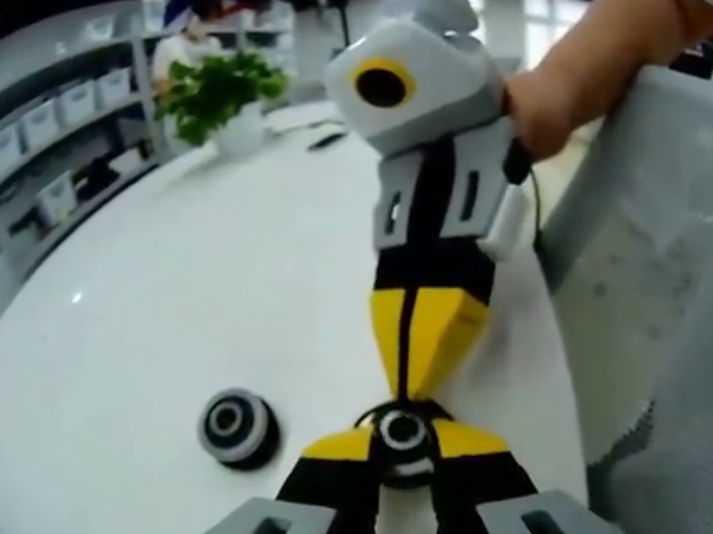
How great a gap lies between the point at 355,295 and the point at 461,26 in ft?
0.59

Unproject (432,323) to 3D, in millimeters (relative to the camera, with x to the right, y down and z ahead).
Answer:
(28, 21, 111)

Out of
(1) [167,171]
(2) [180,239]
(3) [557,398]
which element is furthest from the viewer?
(1) [167,171]

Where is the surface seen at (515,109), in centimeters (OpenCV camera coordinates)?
(8.4, -8.9, 13.7)

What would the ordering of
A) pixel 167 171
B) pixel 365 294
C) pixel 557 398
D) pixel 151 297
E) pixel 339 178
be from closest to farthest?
1. pixel 557 398
2. pixel 365 294
3. pixel 151 297
4. pixel 339 178
5. pixel 167 171

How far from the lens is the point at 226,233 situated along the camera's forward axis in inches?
13.54

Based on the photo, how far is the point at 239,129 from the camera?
0.68 metres

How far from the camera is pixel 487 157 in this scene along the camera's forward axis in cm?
11.9

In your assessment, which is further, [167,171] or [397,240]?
[167,171]

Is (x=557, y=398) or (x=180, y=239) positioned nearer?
(x=557, y=398)

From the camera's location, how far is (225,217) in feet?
1.28

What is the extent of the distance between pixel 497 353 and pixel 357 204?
0.23m

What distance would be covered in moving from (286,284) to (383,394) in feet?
0.41

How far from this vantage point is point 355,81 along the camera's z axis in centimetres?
12.0

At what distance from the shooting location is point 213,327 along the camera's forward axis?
0.21 metres

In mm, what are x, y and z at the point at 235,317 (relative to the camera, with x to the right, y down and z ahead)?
(-93, 37, 220)

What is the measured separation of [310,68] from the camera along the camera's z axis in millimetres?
3810

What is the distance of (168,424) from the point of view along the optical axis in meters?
0.15

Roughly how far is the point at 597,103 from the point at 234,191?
1.638ft

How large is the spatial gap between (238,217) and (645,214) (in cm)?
42.1

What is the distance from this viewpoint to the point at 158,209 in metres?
0.53

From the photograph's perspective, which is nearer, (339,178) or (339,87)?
(339,87)

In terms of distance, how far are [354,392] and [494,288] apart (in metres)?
0.12
